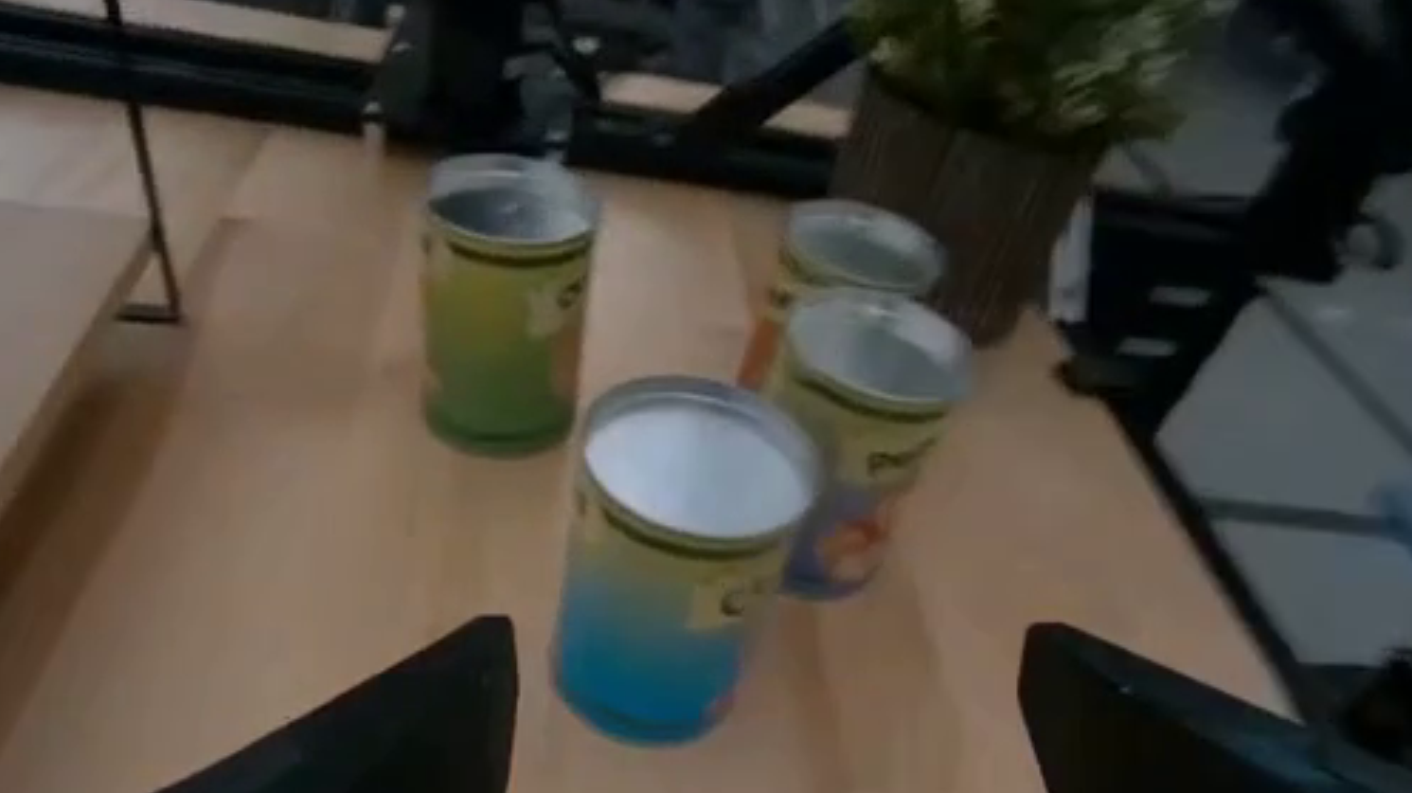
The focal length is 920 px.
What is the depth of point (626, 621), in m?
0.26
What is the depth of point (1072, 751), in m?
0.10
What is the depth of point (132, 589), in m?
0.29
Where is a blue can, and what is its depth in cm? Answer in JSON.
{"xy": [674, 561], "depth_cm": 23.8}
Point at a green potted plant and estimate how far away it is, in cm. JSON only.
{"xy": [1012, 61], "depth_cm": 40.4}
